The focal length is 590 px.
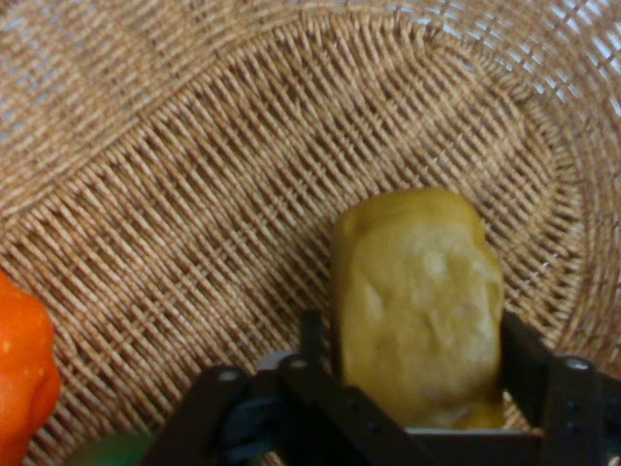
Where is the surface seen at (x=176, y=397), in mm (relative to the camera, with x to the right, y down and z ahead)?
(-48, 59, 212)

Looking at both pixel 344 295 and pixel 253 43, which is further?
pixel 253 43

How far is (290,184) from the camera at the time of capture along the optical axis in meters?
0.231

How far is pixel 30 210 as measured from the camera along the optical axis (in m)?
0.219

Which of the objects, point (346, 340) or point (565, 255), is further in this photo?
point (565, 255)

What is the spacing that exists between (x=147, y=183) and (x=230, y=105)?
0.045m

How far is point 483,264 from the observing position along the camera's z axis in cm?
16.3

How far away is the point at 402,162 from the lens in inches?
9.27

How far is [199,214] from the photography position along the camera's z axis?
0.227 m

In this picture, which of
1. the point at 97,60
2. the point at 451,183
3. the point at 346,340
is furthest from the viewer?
the point at 451,183

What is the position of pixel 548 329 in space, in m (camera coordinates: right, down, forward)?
(0.091, 0.037, 0.226)

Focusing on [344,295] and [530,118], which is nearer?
[344,295]

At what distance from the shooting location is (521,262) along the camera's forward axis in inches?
9.07

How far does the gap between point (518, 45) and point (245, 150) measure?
0.389 feet

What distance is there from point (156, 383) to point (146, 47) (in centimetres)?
12.5

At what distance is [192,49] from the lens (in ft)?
0.758

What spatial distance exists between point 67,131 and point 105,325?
73mm

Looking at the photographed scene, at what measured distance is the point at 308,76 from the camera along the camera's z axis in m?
0.240

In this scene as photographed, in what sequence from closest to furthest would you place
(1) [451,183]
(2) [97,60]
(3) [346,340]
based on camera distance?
(3) [346,340]
(2) [97,60]
(1) [451,183]

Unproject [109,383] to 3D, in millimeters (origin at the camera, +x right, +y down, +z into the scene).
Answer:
(-72, 54, 212)

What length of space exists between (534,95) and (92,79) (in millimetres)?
173

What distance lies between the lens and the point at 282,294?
22.3cm

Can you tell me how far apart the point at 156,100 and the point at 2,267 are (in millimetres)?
84
